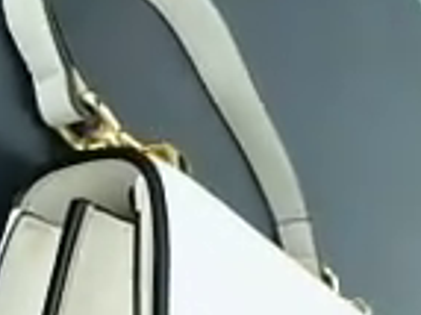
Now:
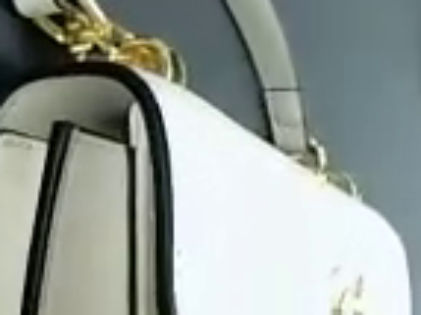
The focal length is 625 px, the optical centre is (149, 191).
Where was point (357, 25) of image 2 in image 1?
[392, 206]
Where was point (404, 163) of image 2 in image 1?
out of view
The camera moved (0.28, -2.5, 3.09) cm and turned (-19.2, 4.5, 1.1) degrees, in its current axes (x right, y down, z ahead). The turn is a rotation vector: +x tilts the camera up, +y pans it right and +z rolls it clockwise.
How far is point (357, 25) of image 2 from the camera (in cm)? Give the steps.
Match in image 1: (392, 206)
Lens distortion: too large to triangulate
Depth ≈ 38.6 cm
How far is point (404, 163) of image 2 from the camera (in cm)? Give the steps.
Match in image 1: out of view, so can't triangulate
Depth ≈ 50.3 cm
